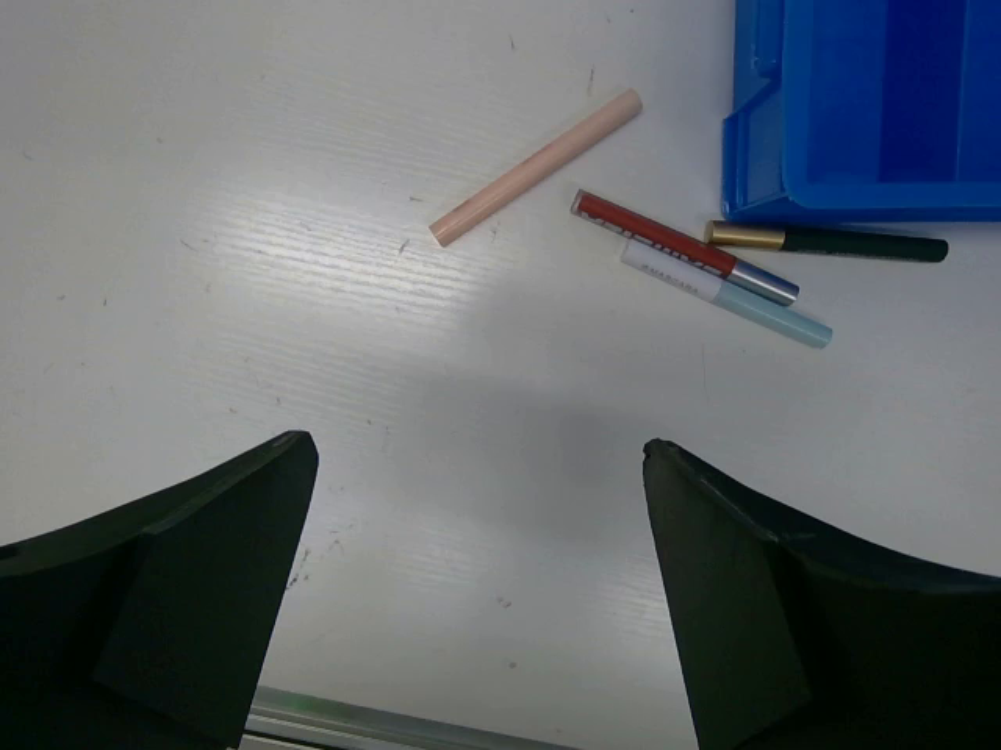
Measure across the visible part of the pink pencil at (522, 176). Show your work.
Physical size ~ 12.9 cm
Edges: (436, 236), (639, 97)
Size in the image = sqrt((639 - 436)**2 + (236 - 97)**2) = 246 px
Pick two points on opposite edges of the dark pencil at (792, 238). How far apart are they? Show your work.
Physical size ~ 13.3 cm
Edges: (704, 232), (946, 251)
Size in the image = sqrt((946 - 704)**2 + (251 - 232)**2) = 243 px
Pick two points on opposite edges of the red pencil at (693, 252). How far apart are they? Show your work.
Physical size ~ 13.1 cm
Edges: (574, 200), (795, 296)
Size in the image = sqrt((795 - 574)**2 + (296 - 200)**2) = 241 px
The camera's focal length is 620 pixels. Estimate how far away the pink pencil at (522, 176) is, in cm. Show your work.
Distance from the camera = focal length * physical size / size in the image = 620 * 12.9 / 246 = 32.5 cm
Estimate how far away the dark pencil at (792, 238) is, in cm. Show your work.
Distance from the camera = focal length * physical size / size in the image = 620 * 13.3 / 243 = 33.9 cm
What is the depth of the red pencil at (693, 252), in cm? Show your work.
Distance from the camera = focal length * physical size / size in the image = 620 * 13.1 / 241 = 33.7 cm
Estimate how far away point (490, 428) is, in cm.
34.5
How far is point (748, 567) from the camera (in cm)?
8.7
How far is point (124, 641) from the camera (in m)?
0.08
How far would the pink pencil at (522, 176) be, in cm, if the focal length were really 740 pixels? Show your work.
Distance from the camera = focal length * physical size / size in the image = 740 * 12.9 / 246 = 38.8 cm
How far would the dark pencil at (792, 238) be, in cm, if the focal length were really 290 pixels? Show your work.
Distance from the camera = focal length * physical size / size in the image = 290 * 13.3 / 243 = 15.9 cm
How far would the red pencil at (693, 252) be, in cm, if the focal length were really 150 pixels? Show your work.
Distance from the camera = focal length * physical size / size in the image = 150 * 13.1 / 241 = 8.2 cm
